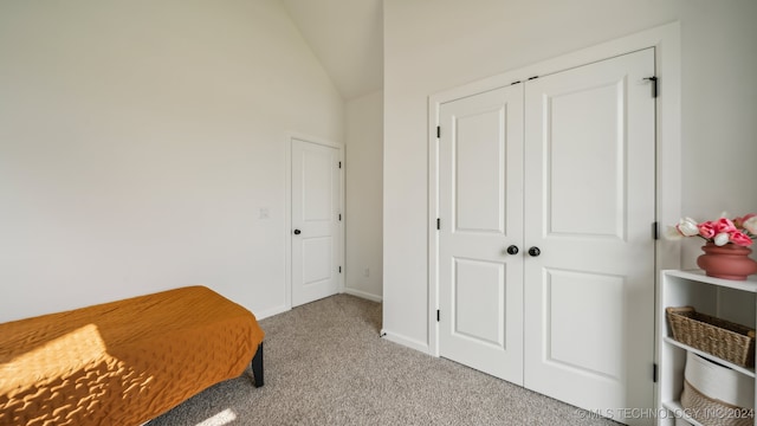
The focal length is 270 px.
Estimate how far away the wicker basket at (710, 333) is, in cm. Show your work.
Endpoints: (666, 319), (755, 350)
Actual span ≈ 38.5 cm
Span in the image = √((755 - 666)² + (350 - 319)²) = 94 px
Distance from the camera = focal length × actual span / span in the image = 270 × 38.5 / 94 = 110.6 cm
